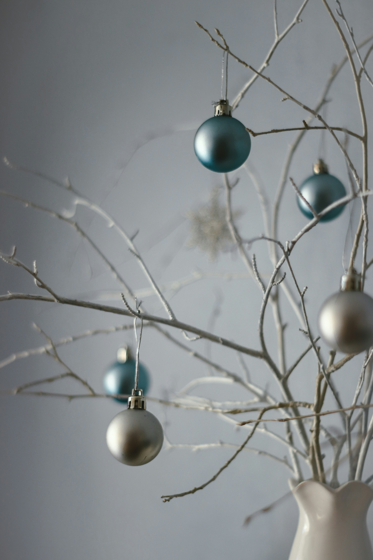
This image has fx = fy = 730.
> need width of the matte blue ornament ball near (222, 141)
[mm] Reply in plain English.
The estimated width of the matte blue ornament ball near (222, 141) is 37 mm.
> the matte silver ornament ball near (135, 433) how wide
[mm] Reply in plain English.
Edge to edge, the matte silver ornament ball near (135, 433) spans 37 mm.
